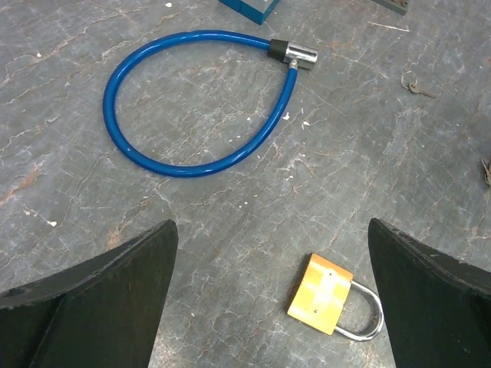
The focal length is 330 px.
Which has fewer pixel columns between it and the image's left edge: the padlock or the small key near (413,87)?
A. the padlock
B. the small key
A
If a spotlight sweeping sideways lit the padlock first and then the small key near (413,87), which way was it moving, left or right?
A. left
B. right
B
